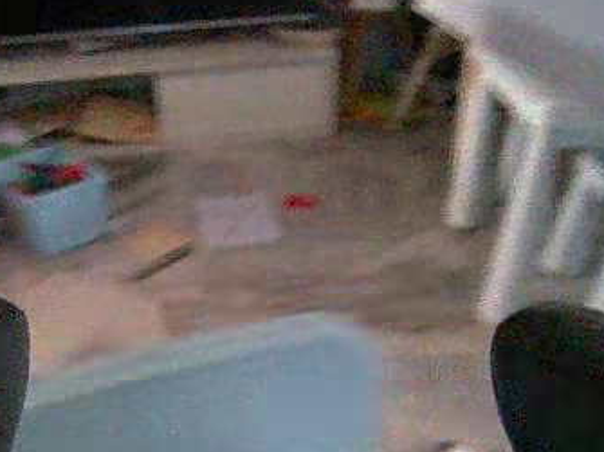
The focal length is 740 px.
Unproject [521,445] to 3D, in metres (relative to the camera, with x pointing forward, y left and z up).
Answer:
(0.098, -0.029, -0.029)

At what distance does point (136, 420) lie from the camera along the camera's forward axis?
0.337 metres

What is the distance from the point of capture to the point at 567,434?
86 mm

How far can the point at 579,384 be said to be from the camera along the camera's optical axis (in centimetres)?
8.5

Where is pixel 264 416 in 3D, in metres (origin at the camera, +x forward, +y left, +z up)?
(0.373, 0.019, -0.099)

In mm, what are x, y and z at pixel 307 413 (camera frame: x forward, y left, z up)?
(389, -3, -100)

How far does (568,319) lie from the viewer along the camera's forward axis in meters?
0.095

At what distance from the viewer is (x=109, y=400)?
12.96 inches

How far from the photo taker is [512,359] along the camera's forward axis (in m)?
0.100

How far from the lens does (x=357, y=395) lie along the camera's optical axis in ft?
1.331

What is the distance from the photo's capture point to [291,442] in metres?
0.386

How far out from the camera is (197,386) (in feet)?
1.149
